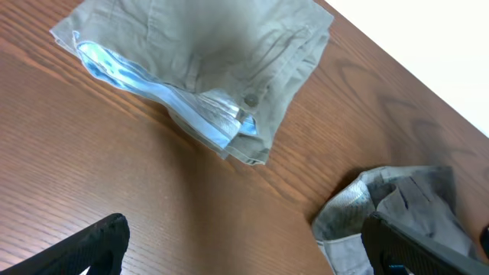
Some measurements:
To grab the cloth at (218, 57), do I steer left or right?
Answer: left
Determine the axial distance between the fingertips and the cloth at (218, 57). Answer in centimetres. Digits only.
Answer: 25.2
For the gripper to line up with the cloth at (218, 57), what vertical move in the gripper's own frame is needed? Answer in centimetres. Digits only. Positive means up.
Answer: 2.6
